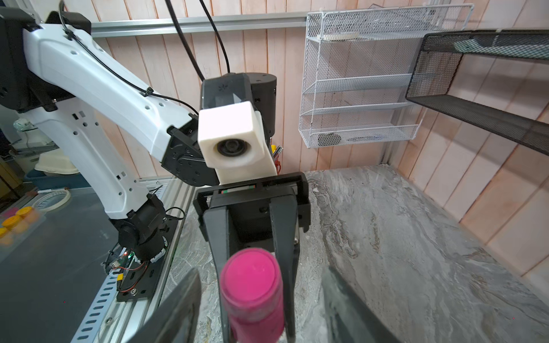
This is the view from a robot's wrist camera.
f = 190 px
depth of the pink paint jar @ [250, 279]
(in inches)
3.5 in
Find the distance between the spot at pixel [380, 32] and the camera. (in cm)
45.4 cm
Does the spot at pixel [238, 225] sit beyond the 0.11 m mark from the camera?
yes
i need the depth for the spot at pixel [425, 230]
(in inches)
18.7 in
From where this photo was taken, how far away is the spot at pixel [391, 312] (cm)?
34.3 cm
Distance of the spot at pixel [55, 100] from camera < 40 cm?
yes
